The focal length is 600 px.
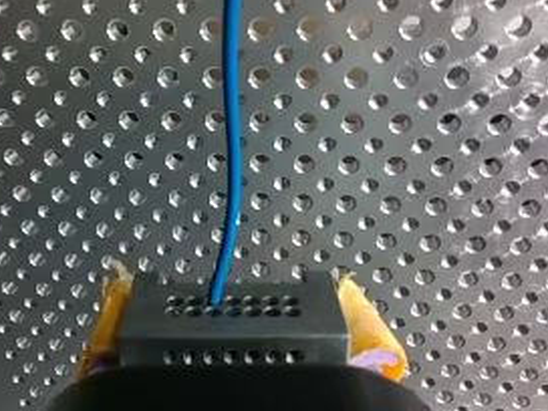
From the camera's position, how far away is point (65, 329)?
33.9 cm

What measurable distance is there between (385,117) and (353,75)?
0.023 meters

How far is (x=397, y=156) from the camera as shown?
27.6cm

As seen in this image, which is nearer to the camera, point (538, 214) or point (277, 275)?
point (538, 214)

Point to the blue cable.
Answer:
[230, 162]

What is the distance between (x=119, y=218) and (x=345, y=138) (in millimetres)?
118

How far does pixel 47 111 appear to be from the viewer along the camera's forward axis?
275mm

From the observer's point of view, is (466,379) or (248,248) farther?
(466,379)

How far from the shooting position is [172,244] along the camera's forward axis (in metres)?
0.306

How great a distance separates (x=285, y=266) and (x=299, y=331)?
0.202 meters

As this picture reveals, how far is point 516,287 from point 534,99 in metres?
0.095

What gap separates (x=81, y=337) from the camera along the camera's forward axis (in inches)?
13.40

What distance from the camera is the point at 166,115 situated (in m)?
0.273

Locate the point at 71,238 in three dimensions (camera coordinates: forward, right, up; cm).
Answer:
(30.8, -10.5, -1.7)

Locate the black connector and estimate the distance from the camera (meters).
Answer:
(236, 331), 0.106 meters

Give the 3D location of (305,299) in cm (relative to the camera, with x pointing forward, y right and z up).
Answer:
(11.7, 0.6, -1.8)

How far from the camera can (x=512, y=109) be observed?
0.263 m

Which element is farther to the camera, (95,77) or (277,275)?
(277,275)

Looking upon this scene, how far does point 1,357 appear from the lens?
353mm
